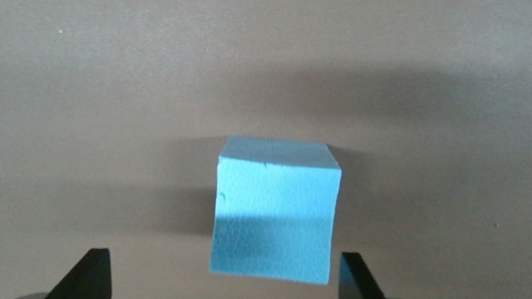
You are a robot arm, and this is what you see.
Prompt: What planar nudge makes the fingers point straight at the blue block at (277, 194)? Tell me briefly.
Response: Translate 23 mm to the right and 30 mm up.

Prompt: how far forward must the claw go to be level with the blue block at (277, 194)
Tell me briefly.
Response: 17 mm.

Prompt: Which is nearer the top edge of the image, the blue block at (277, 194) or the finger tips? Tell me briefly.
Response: The blue block at (277, 194) is nearer the top of the image than the finger tips.

